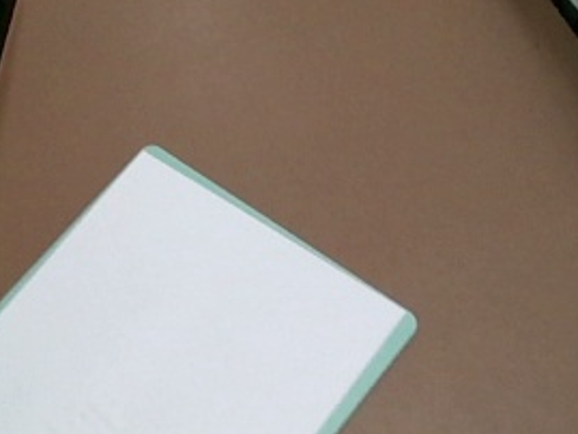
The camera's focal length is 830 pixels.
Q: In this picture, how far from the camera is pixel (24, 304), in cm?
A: The z-distance from the camera to pixel (24, 304) is 52.2 centimeters.
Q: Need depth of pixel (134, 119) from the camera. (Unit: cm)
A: The z-distance from the camera to pixel (134, 119) is 58.4 centimeters.
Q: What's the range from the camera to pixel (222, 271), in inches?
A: From the viewpoint of this photo, pixel (222, 271) is 20.4 inches away.
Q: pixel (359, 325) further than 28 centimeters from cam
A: yes
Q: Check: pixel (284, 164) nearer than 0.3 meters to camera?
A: no
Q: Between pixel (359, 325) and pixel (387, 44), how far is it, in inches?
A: Pixel (359, 325) lies at a distance from pixel (387, 44) of about 8.3 inches.
